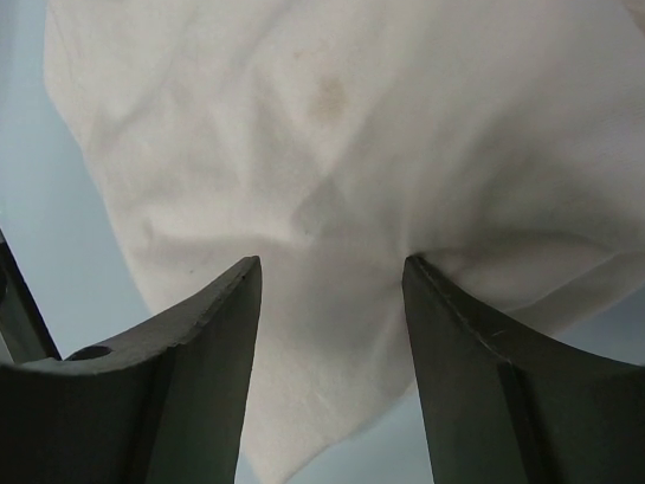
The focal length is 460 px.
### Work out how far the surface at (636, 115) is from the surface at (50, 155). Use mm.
401 millimetres

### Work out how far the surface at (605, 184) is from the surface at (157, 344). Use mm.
114 millimetres

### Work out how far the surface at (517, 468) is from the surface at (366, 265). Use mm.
108 millimetres

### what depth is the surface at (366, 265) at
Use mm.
173 millimetres

